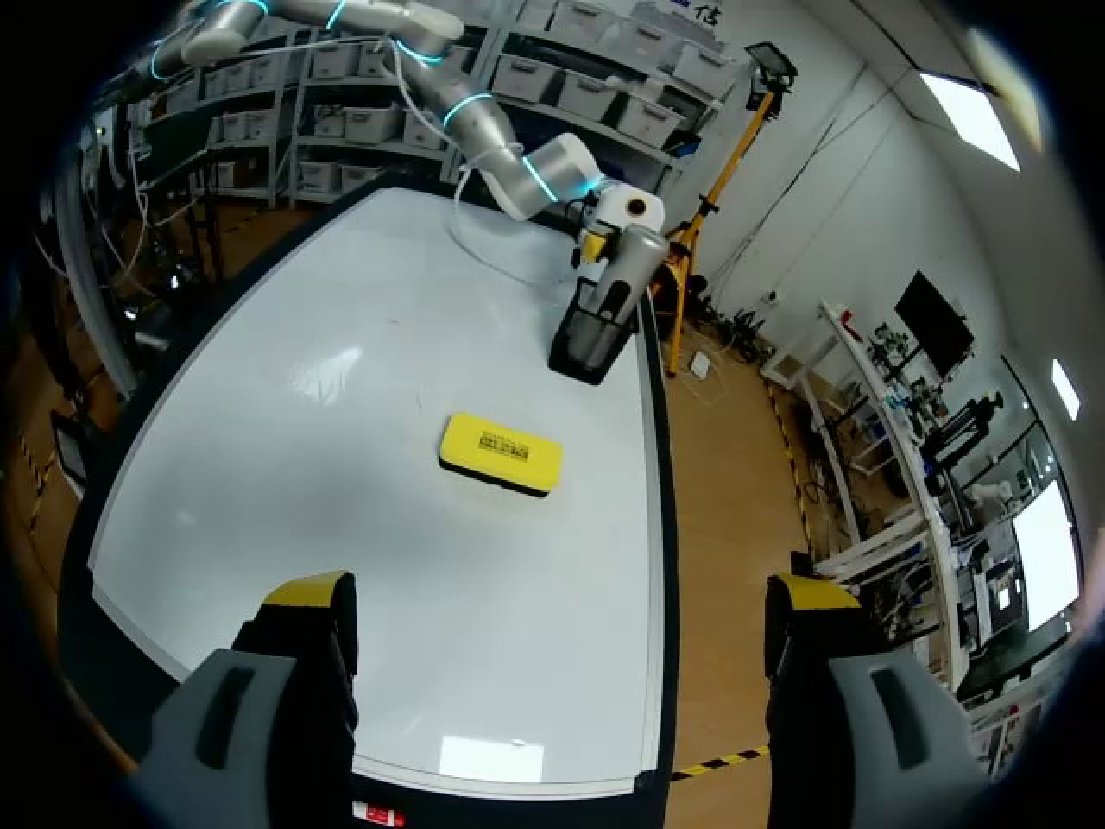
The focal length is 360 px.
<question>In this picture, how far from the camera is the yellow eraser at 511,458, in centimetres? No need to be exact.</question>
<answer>I'd say 33 cm.</answer>
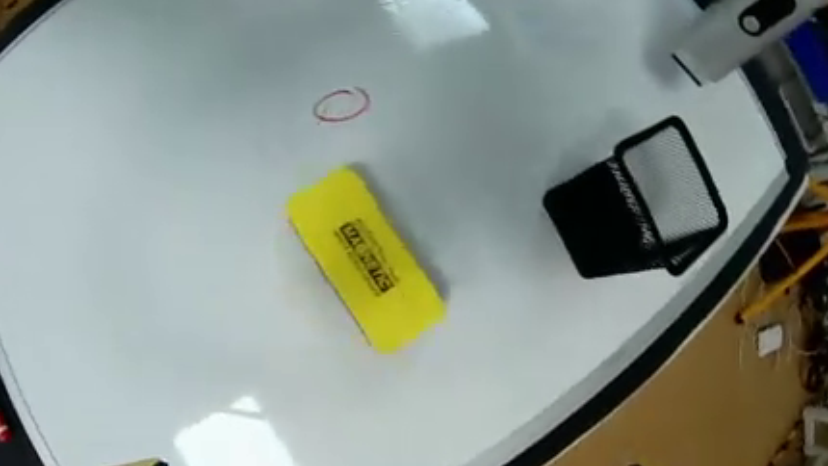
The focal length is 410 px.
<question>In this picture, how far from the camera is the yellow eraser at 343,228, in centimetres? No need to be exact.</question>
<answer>I'd say 23 cm.</answer>
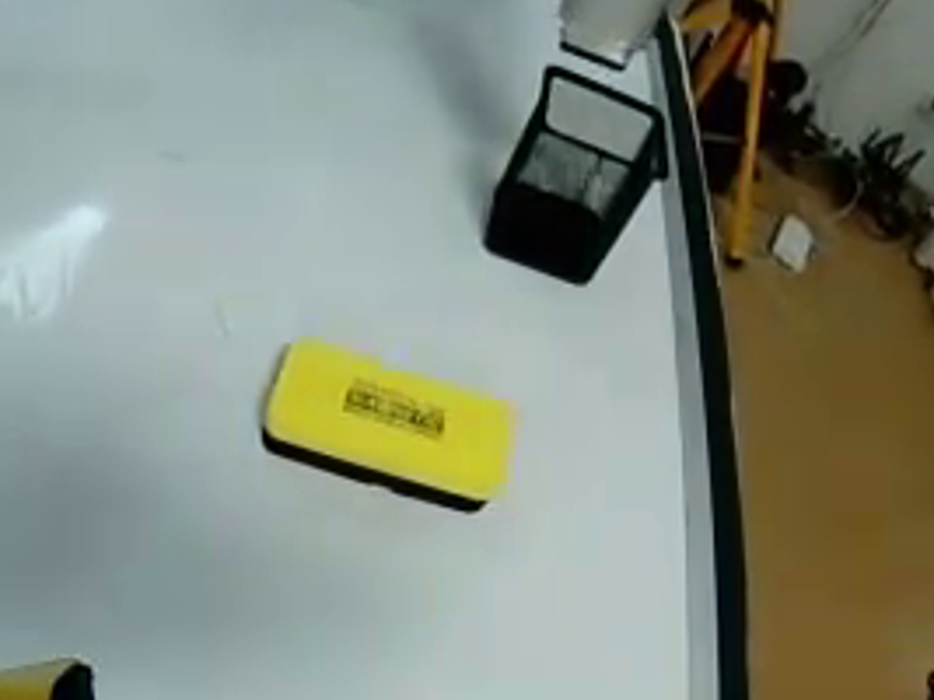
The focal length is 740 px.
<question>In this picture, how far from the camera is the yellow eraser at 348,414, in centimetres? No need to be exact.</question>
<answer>I'd say 33 cm.</answer>
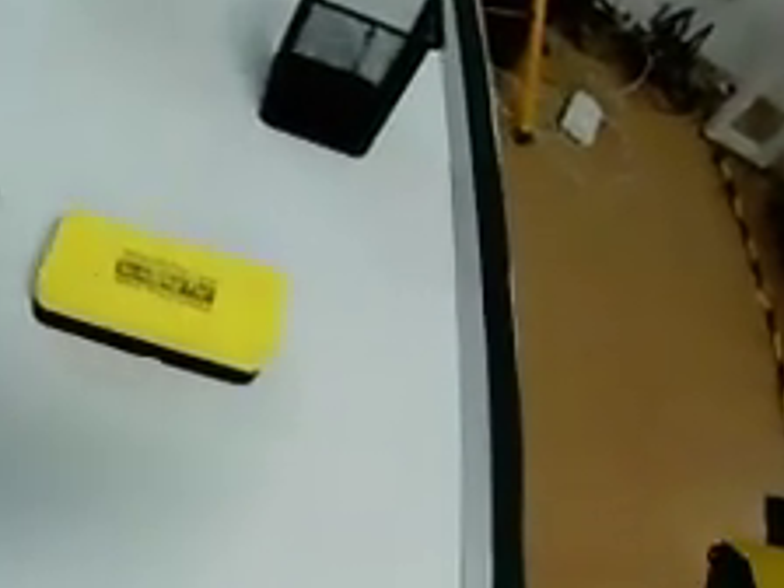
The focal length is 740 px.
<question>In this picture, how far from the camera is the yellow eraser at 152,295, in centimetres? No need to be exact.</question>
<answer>I'd say 33 cm.</answer>
